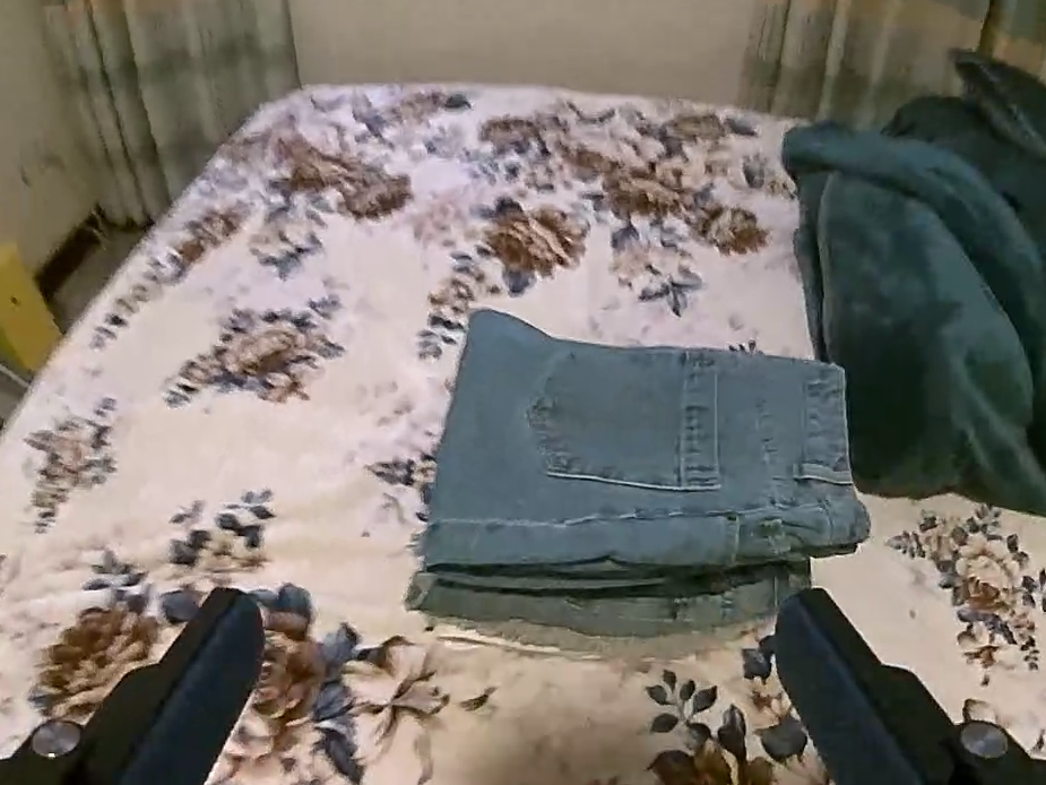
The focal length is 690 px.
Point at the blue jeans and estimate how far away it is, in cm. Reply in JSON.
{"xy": [639, 464], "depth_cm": 49.0}
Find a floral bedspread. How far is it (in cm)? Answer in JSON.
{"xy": [342, 333], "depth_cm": 86.9}
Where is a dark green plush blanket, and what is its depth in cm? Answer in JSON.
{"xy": [1019, 309], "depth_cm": 67.4}
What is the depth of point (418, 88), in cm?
141.7
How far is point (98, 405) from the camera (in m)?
0.789
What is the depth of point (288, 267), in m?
0.971
